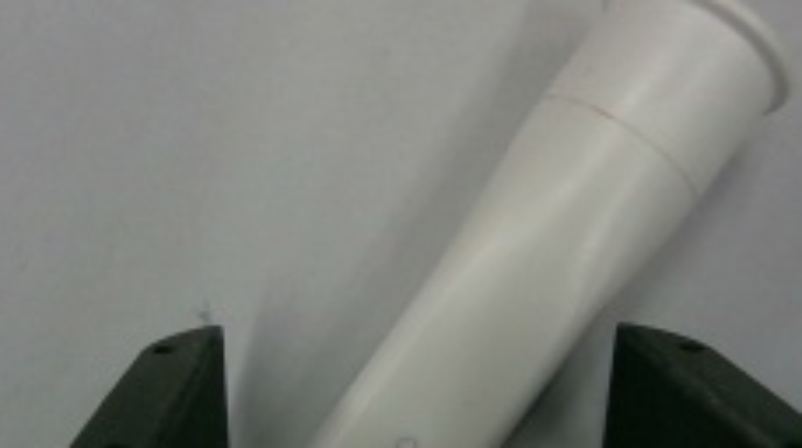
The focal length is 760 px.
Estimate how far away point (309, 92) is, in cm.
11.4
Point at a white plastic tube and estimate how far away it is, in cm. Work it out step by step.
Position in the image: (670, 85)
Edge pixels: (449, 247), (572, 345)
Size in the image = sqrt((572 - 449)**2 + (345 - 247)**2) = 157 px
Real size ~ 1.9 cm
Distance = focal length * real size / size in the image = 760 * 1.9 / 157 = 9.2 cm
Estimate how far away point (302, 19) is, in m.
0.12
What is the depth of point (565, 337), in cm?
9.0
